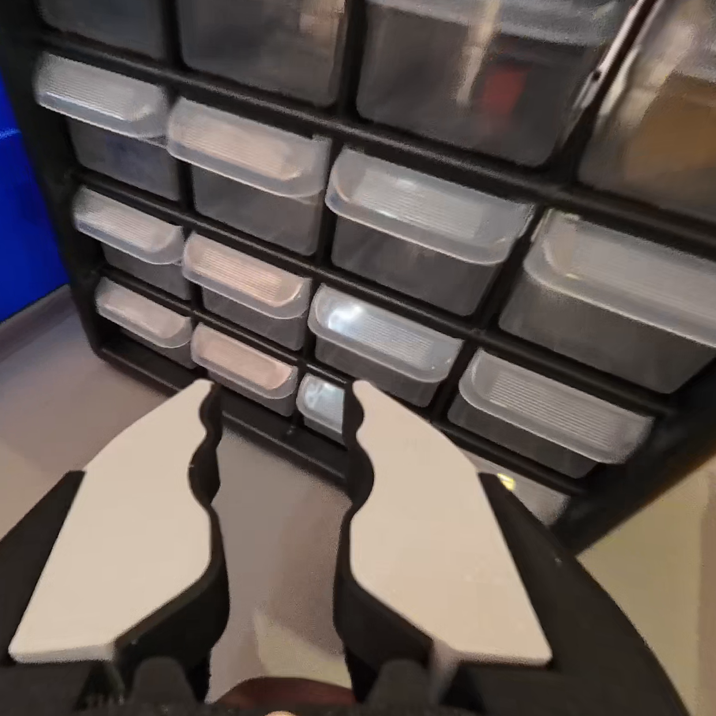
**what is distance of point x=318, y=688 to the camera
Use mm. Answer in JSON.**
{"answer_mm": 165}

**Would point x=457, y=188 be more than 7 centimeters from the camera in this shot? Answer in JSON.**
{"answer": true}

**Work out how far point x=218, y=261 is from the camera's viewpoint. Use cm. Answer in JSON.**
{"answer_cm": 18.3}

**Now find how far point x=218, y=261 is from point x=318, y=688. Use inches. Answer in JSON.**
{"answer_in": 6.8}

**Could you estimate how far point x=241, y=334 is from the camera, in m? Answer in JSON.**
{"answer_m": 0.211}

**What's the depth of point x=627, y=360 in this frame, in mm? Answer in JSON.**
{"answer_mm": 151}

